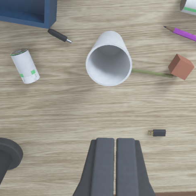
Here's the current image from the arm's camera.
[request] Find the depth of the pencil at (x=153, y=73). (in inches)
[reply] 19 in
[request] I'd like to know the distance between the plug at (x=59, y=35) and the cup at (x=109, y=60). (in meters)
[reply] 0.10 m
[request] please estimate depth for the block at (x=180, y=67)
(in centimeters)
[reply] 46 cm
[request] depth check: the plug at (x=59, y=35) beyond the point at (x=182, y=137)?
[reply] No
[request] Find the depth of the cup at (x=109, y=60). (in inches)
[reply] 18 in
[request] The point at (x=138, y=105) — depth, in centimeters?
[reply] 54 cm
